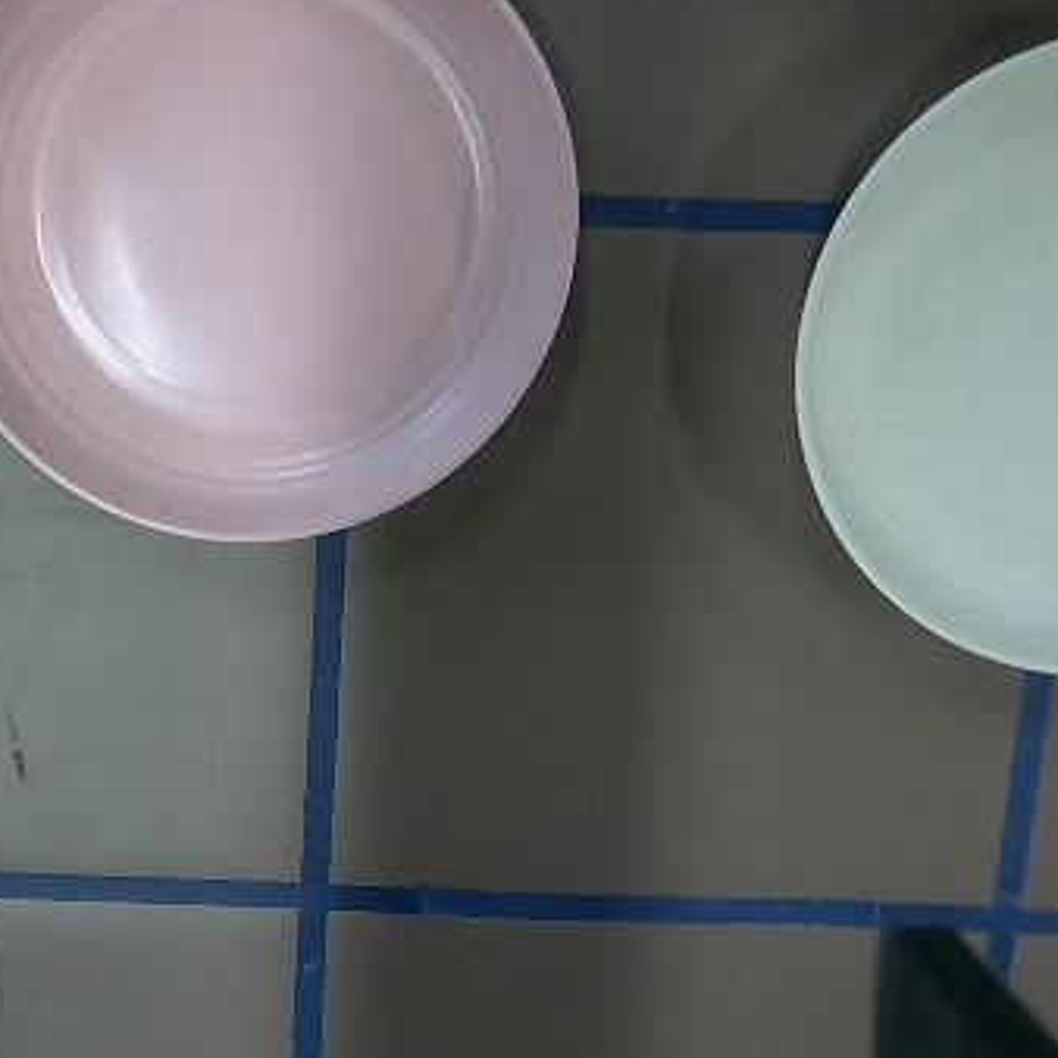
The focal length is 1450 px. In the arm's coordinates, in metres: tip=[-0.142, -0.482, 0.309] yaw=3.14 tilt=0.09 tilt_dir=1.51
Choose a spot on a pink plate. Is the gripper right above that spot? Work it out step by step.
Pink plate: at (245, 164)
Spot straight below the gripper: (355, 435)
Gap right in the image ≈ -0.034 m
Gap up in the image ≈ 0.087 m
Image right, in the arm's axes = (cos(yaw), sin(yaw)) = (cos(3.14), sin(3.14)) = (-1.000, 0.002)
Image up, in the arm's axes = (-sin(yaw), cos(yaw)) = (-0.002, -1.000)
Move = gap right · image right + gap up · image up = -0.034 · (-1.000, 0.002) + 0.087 · (-0.002, -1.000) = (0.034, -0.087) m
Goal = tip + move = (-0.142, -0.482) + (0.034, -0.087) = (-0.108, -0.569) m
Length of the move = √(0.034² + (-0.087)²) = 0.093 m
Lined up (within 0.02 m)? 0.093 ≥ 0.02, so no
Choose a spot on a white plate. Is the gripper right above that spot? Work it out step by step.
White plate: at (1050, 342)
Spot straight below the gripper: (355, 435)
Gap right in the image ≈ 0.223 m
Gap up in the image ≈ 0.027 m
Image right, in the arm's axes = (cos(yaw), sin(yaw)) = (cos(3.14), sin(3.14)) = (-1.000, 0.002)
Image up, in the arm's axes = (-sin(yaw), cos(yaw)) = (-0.002, -1.000)
Move = gap right · image right + gap up · image up = 0.223 · (-1.000, 0.002) + 0.027 · (-0.002, -1.000) = (-0.223, -0.027) m
Goal = tip + move = (-0.142, -0.482) + (-0.223, -0.027) = (-0.365, -0.509) m
Length of the move = √((-0.223)² + (-0.027)²) = 0.225 m
Lined up (within 0.02 m)? 0.225 ≥ 0.02, so no
